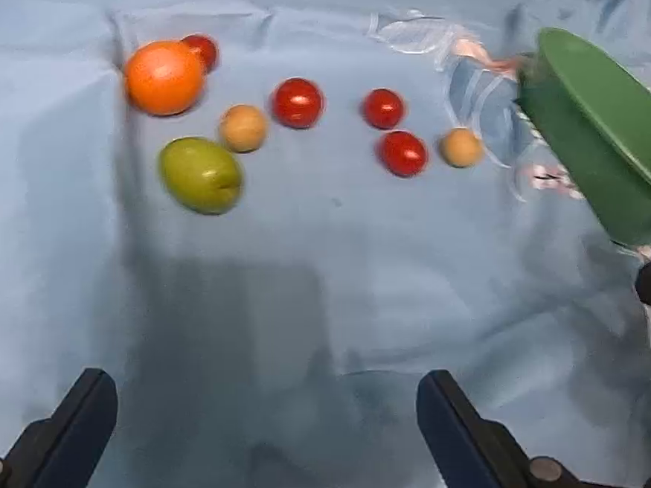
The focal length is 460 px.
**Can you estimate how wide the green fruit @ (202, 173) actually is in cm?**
Approximately 4.3 centimeters.

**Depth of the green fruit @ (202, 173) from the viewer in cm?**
Approximately 20.1 centimeters.

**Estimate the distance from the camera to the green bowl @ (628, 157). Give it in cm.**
Approximately 21.5 centimeters.

